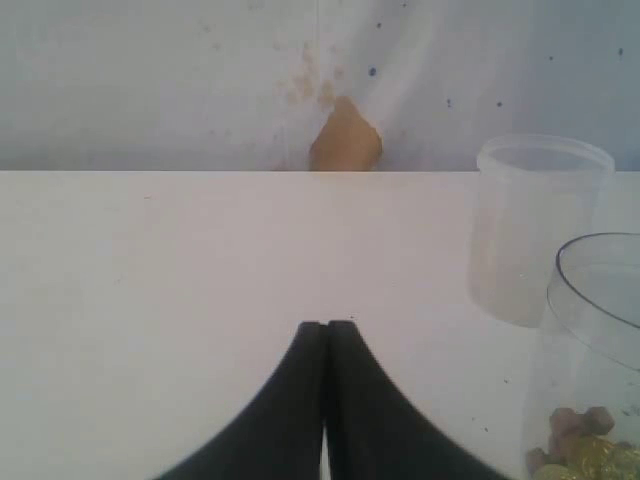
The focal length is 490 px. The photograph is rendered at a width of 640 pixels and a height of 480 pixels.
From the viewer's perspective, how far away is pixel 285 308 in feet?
1.434

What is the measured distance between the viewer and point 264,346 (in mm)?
396

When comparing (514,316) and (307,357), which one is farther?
(514,316)

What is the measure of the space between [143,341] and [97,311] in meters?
0.064

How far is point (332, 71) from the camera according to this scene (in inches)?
25.54

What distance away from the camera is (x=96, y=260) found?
503 mm

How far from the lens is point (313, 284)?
46.6 cm

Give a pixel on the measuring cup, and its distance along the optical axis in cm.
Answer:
(591, 341), 23.3 cm

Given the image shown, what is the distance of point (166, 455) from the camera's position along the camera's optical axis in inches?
12.70

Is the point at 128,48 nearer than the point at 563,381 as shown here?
No

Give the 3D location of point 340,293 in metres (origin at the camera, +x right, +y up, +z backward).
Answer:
(0.021, -0.070, -0.455)

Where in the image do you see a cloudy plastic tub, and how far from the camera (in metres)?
(535, 230), 0.380 metres

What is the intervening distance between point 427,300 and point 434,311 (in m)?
0.016

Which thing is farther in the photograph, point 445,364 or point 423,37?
point 423,37

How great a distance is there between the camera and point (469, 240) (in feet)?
1.760

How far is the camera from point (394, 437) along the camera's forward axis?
2.76 inches

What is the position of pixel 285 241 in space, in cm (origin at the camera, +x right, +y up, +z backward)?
(-3.5, -2.6, -53.3)

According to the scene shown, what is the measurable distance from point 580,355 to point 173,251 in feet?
1.287

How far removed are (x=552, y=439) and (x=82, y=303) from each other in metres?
0.385
